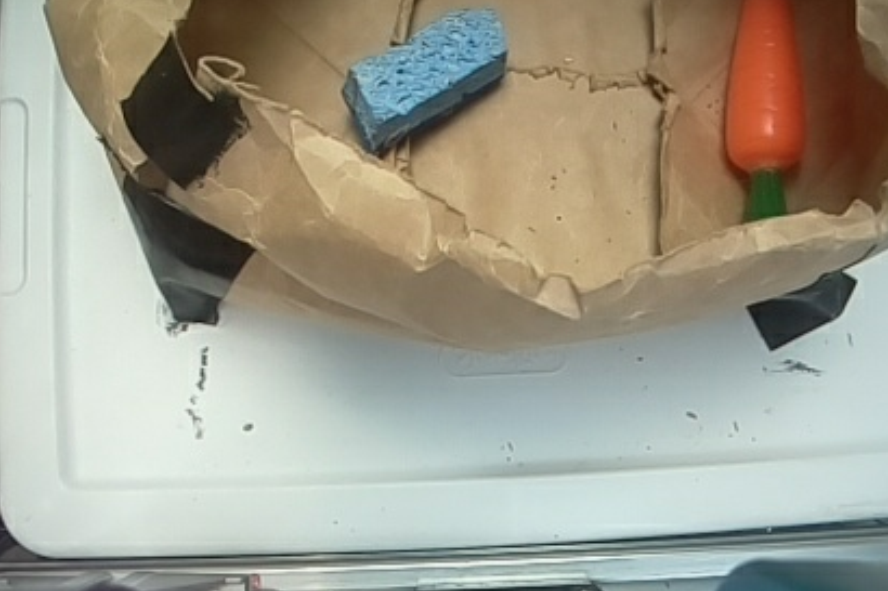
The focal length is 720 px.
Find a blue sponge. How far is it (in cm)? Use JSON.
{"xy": [401, 87], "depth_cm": 25.7}
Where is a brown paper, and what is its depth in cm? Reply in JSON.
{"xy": [570, 211], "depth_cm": 28.3}
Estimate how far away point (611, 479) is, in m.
0.274
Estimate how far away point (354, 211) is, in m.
0.165
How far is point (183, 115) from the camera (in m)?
0.167
